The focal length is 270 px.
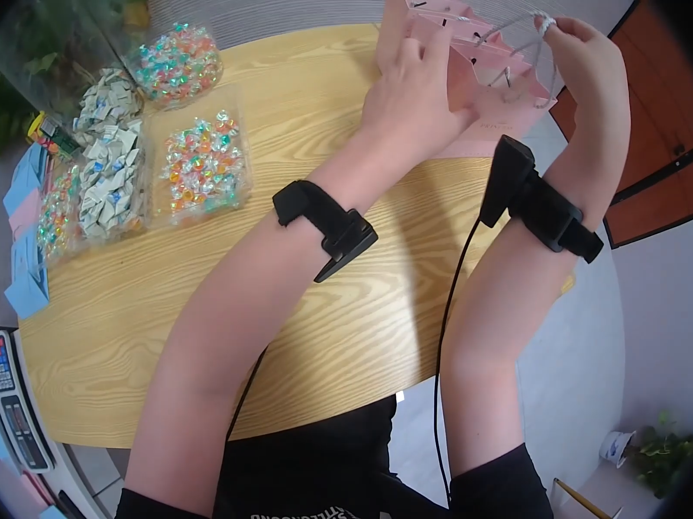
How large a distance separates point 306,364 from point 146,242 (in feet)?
0.79

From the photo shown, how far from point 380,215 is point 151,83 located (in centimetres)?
37.5

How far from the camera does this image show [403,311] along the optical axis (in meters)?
0.28

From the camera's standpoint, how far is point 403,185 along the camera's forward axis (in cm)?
30.8

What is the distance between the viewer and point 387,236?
0.965ft

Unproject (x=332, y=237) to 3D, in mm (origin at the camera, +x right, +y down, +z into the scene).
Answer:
(-9, -14, 175)

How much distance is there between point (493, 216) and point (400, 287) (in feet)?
0.43

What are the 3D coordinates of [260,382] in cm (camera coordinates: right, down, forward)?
(-9.0, 13.2, 25.3)

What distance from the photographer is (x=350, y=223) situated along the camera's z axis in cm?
17.8

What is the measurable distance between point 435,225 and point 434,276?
0.195 ft

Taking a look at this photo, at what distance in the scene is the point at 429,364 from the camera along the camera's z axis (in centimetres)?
27.4

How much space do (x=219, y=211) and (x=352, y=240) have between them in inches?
7.05

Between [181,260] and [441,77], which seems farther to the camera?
[181,260]

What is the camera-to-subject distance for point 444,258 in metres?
0.29

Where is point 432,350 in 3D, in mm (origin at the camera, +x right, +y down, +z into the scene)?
(98, 102, 278)

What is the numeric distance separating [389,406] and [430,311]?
23.0 centimetres

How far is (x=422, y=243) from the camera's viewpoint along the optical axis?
29.7 centimetres

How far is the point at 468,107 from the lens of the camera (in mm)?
215

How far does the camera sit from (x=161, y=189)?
0.28 meters
